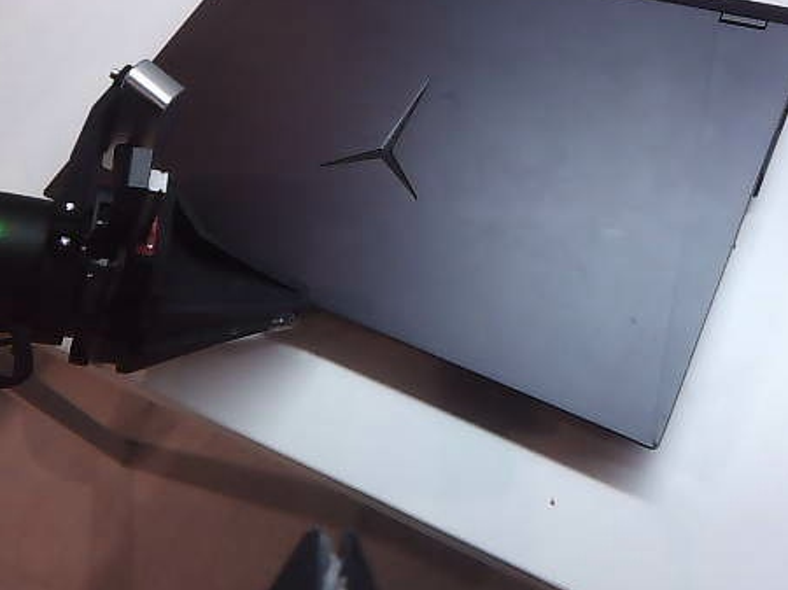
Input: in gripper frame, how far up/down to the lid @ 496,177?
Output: down 11.0 centimetres
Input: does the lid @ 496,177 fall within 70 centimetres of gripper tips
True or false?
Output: true
